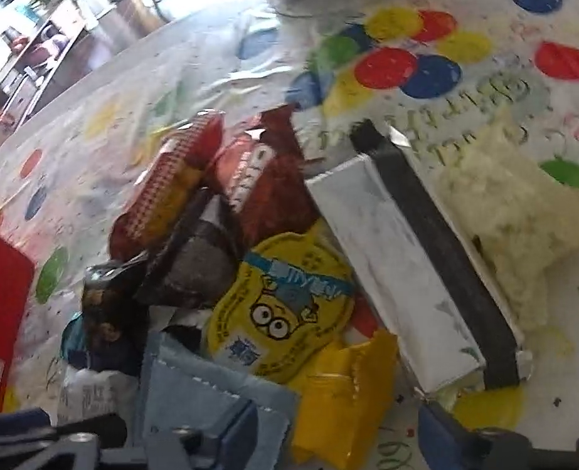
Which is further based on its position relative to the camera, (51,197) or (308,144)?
(51,197)

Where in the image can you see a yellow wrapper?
(341, 408)

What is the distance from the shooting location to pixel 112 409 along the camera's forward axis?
214 millimetres

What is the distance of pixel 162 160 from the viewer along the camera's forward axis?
0.254m

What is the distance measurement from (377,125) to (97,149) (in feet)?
0.958

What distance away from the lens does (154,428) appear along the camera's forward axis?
19.6 cm

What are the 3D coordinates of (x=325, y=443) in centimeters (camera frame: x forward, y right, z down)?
(14.9, 1.2, 7.1)

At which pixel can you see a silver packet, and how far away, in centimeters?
(404, 264), 17.1 centimeters

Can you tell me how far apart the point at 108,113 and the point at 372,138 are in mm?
377

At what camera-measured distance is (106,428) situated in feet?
0.645

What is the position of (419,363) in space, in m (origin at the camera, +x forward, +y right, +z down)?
(0.156, 0.046, 0.045)

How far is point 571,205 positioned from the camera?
152 mm

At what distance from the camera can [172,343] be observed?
21.5 centimetres

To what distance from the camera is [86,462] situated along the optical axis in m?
0.073

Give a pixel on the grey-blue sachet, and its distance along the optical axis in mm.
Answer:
(198, 395), 191 mm

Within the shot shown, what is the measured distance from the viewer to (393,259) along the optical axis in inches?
6.80

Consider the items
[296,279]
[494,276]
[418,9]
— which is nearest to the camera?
[494,276]

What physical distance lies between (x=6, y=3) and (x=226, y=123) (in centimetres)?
430.2

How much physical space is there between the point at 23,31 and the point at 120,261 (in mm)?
4210

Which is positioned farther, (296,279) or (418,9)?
(418,9)
